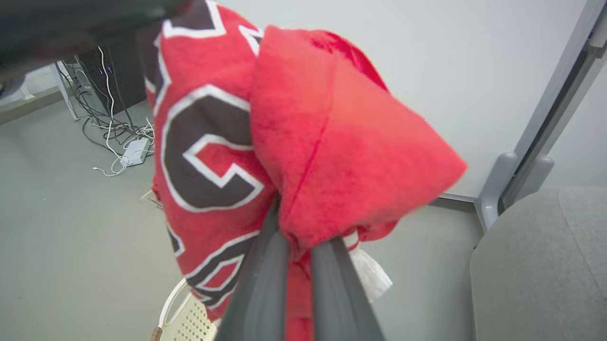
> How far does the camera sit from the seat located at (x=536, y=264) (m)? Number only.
0.28
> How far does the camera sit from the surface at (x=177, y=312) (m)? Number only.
0.41
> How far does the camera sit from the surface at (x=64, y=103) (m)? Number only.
1.87
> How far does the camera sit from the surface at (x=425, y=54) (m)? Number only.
0.49
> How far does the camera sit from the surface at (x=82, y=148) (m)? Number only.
1.23
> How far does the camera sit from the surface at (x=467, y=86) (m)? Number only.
0.50
